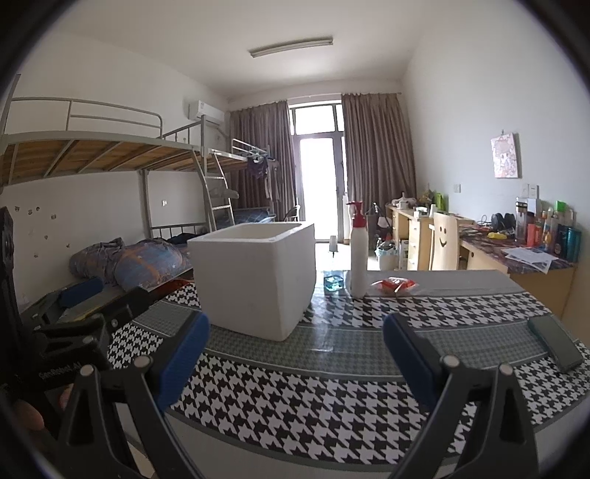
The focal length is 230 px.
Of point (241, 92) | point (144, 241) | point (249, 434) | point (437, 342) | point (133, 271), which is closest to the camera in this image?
point (249, 434)

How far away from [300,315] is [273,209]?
369.2cm

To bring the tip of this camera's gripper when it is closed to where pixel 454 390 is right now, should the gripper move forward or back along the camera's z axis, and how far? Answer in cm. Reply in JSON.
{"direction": "back", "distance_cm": 8.0}

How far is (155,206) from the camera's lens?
245.6 cm

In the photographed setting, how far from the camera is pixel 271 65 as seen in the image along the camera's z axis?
269.8 cm

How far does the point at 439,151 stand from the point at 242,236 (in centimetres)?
275.2

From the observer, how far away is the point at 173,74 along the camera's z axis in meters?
2.266

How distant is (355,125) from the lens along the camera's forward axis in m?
3.378

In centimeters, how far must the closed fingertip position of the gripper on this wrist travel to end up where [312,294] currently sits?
33.6

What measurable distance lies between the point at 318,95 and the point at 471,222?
11.094 feet

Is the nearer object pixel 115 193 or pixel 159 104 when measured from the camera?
pixel 115 193

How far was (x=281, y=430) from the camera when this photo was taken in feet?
0.583

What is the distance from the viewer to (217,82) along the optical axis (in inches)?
117.36

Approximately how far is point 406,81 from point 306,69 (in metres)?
1.708

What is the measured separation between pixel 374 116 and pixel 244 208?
115.96 inches

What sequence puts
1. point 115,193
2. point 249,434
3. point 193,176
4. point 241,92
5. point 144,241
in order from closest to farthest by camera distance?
point 249,434
point 144,241
point 115,193
point 193,176
point 241,92

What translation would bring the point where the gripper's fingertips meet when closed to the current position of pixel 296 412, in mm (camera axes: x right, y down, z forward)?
(0, 140, 72)

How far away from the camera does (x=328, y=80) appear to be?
3204 millimetres

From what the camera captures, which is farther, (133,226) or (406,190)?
(406,190)

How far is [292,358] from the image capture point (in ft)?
0.973

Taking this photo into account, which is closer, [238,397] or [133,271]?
[238,397]

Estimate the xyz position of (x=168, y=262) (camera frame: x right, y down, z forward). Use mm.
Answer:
(-855, 78, 1354)

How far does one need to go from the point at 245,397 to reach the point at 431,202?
3.039 meters

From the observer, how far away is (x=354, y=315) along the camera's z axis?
0.396 metres

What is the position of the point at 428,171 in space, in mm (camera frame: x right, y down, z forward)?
(1883, -1118, 2650)

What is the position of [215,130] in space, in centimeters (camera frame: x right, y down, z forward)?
(-148.6, -223.6, 358.3)

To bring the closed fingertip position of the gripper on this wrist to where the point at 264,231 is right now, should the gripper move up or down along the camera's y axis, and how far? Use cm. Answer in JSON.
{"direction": "up", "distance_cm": 7.6}
